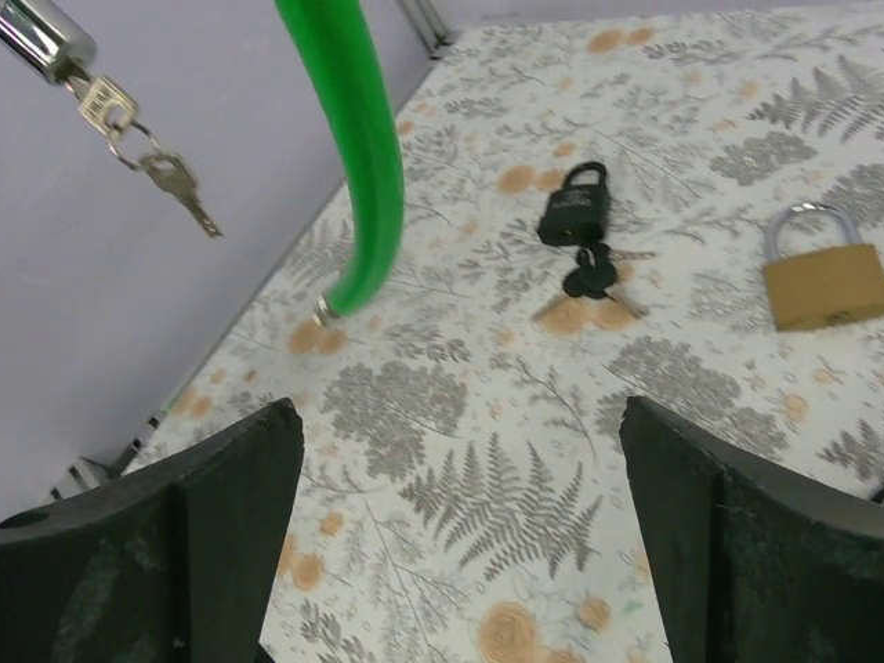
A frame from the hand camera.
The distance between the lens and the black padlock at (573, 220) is 19 inches.
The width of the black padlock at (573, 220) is 2 inches.
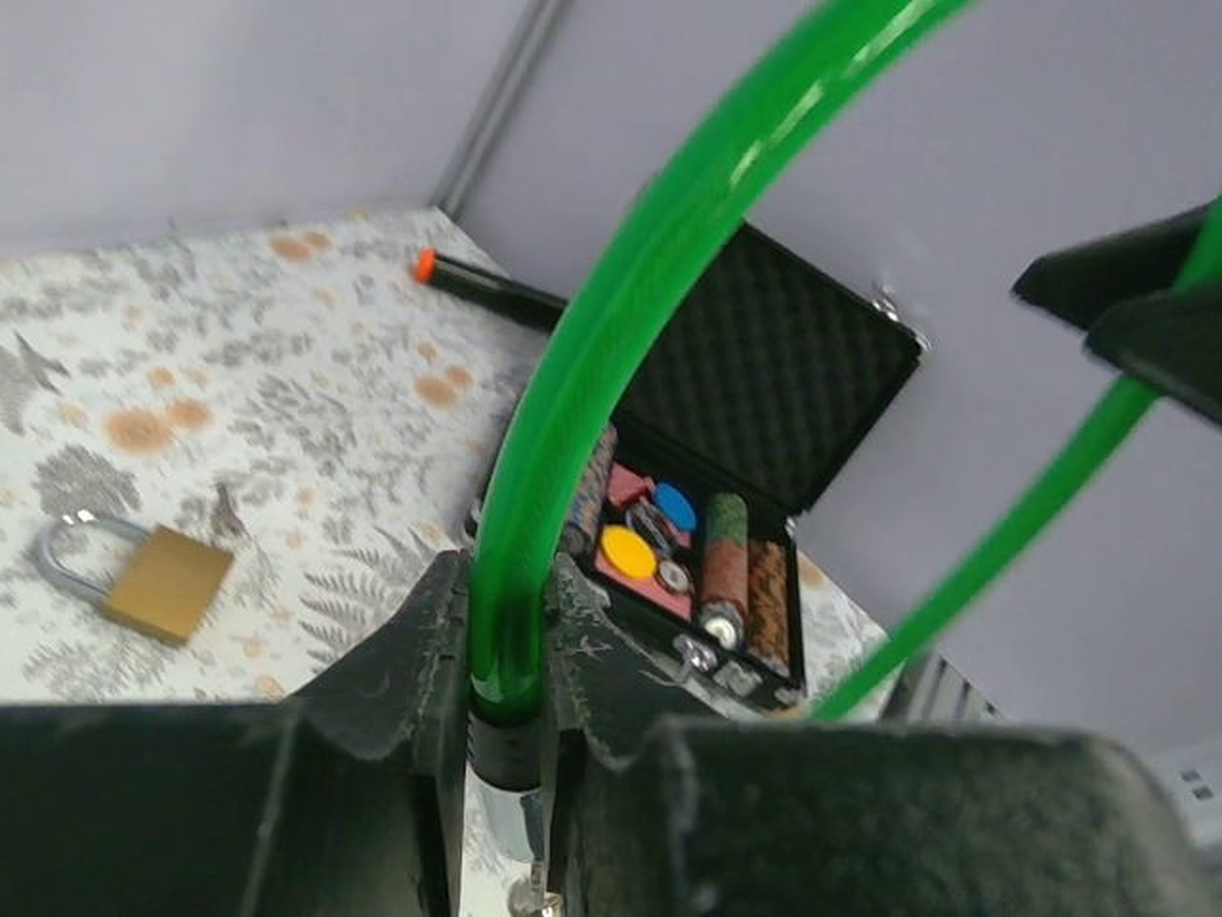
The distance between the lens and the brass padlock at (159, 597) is 18 inches.
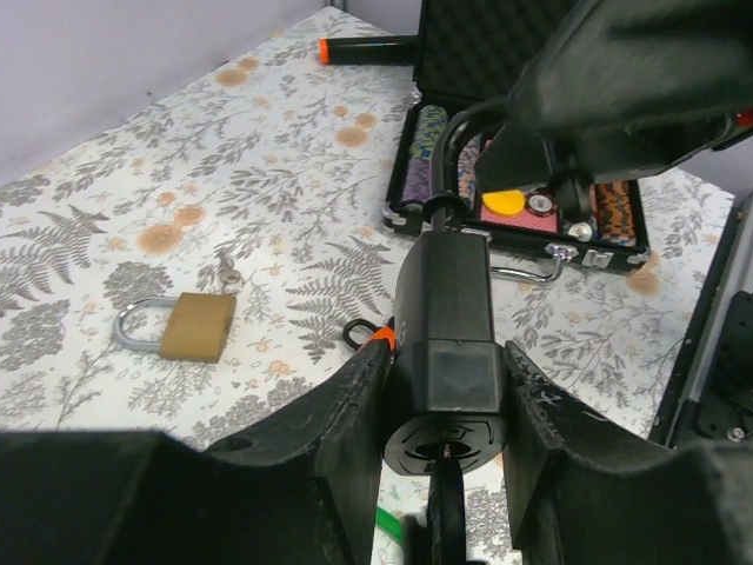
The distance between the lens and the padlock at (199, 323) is 18 inches.
